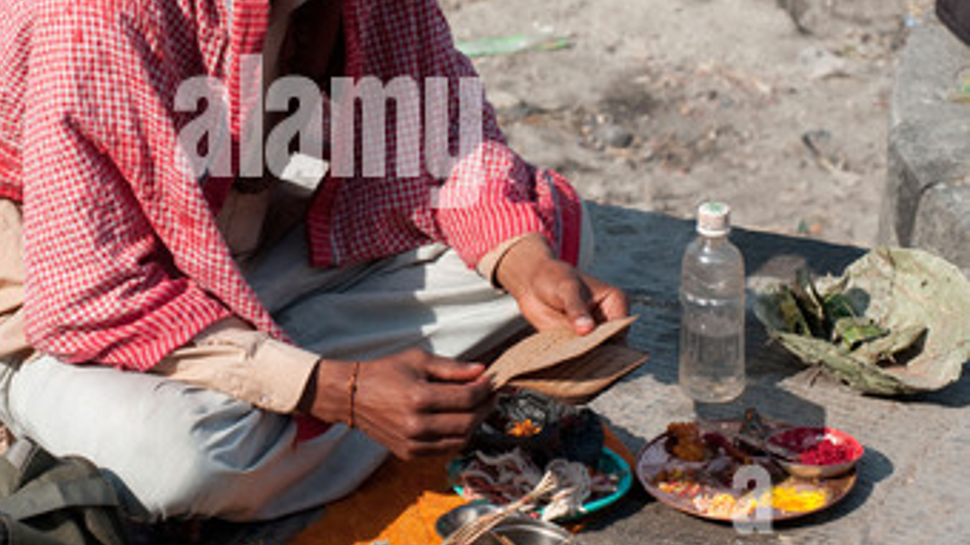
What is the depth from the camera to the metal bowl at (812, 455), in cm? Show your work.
Edge pixels: (771, 442), (860, 442)
Physical size parallel to the image plane ~ 18.5 cm
Size in pixels = 860 - 771 = 89 px
Focal length ~ 1770 px
Depth = focal length * physical size / size in pixels = 1770 * 18.5 / 89 = 367.9 cm
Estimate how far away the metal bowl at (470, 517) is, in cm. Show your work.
Edge pixels: (435, 531), (488, 501)
Physical size parallel to the image plane ~ 11.7 cm
Size in pixels = sqrt((488 - 435)**2 + (531 - 501)**2) = 61 px
Depth = focal length * physical size / size in pixels = 1770 * 11.7 / 61 = 339.5 cm
